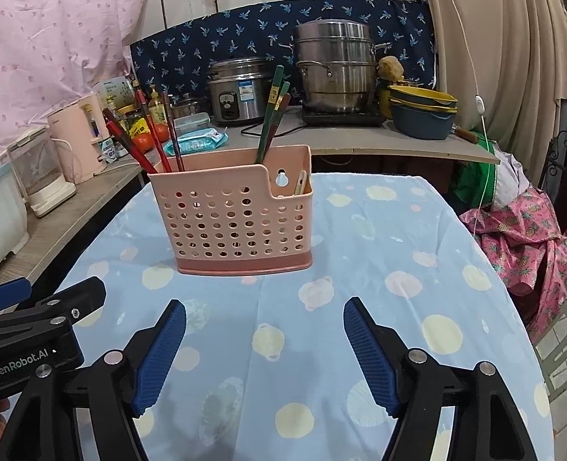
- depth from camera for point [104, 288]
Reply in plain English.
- Somewhere near 13.5 centimeters.
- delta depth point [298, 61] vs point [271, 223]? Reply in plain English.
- Approximately 45.8 centimeters.
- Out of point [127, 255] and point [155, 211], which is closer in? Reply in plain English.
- Point [127, 255] is nearer the lens.
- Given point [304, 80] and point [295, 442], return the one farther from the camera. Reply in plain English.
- My answer is point [304, 80].
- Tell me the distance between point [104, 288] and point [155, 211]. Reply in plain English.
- They're about 38.0 centimeters apart.
